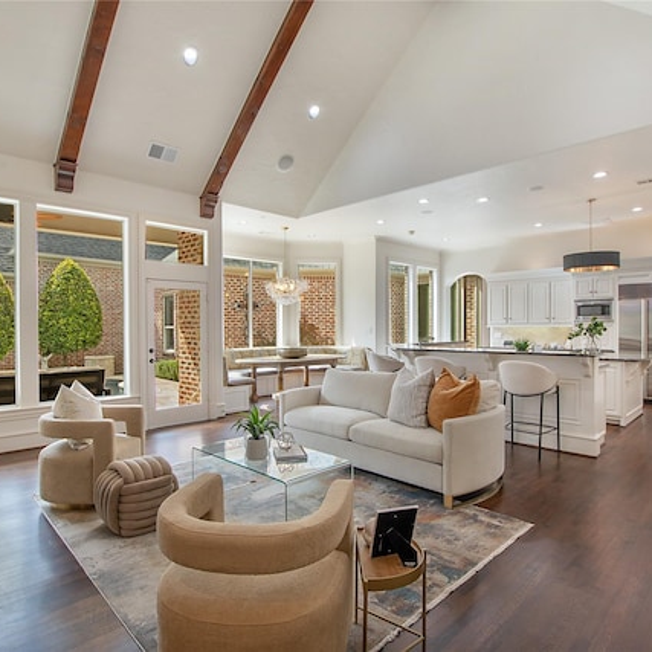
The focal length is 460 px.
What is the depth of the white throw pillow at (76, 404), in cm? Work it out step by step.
Endpoints: (51, 408), (101, 409)
Physical size ≈ 38.2 cm
Size in pixels = sqrt((101 - 51)^2 + (409 - 408)^2) = 50 px
Depth = focal length * physical size / size in pixels = 460 * 38.2 / 50 = 351.4 cm
